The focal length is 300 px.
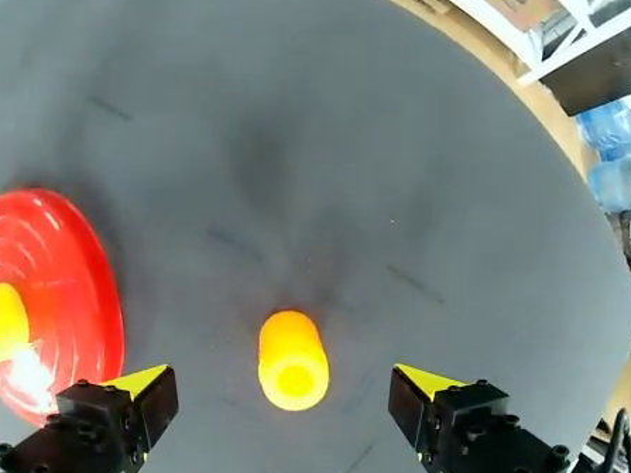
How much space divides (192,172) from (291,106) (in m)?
0.067

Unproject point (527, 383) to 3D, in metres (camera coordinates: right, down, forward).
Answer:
(0.172, 0.109, 0.171)

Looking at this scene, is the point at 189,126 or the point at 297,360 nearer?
the point at 297,360

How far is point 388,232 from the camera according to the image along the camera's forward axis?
16.3cm

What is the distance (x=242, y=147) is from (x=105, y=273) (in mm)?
108

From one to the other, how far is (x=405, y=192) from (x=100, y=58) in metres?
0.232

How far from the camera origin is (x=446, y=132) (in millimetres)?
170

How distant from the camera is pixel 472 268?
0.168 meters

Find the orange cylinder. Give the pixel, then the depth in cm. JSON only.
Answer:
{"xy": [292, 357], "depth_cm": 10.5}

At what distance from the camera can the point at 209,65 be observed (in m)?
0.156

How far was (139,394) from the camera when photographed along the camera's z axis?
69 millimetres

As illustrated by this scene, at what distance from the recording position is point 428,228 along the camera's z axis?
0.544 feet

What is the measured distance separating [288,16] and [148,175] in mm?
140

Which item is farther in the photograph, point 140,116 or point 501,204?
point 501,204

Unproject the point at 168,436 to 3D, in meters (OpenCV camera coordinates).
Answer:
(-0.094, 0.128, 0.143)

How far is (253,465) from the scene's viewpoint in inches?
5.83

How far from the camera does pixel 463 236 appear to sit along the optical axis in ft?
0.552

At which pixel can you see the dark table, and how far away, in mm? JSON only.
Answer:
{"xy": [325, 148], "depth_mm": 161}
